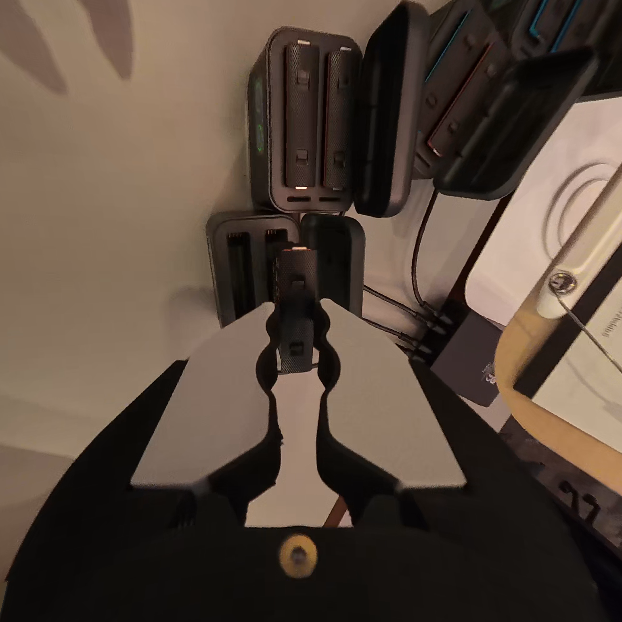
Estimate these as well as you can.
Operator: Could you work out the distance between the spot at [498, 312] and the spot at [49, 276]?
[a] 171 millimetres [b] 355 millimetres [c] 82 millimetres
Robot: [b] 355 millimetres
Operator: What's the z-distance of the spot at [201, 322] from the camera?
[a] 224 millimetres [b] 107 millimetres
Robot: [a] 224 millimetres
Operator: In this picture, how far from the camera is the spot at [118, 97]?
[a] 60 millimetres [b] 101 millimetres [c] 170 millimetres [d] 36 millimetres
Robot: [c] 170 millimetres
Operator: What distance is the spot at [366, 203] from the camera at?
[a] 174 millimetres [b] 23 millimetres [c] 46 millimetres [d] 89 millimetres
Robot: [a] 174 millimetres
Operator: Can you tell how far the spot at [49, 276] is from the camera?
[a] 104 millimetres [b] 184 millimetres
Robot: [b] 184 millimetres
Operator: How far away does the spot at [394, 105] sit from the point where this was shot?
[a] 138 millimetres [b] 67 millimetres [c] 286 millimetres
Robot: [a] 138 millimetres
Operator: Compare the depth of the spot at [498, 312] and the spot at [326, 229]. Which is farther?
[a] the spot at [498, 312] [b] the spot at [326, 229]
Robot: [a] the spot at [498, 312]
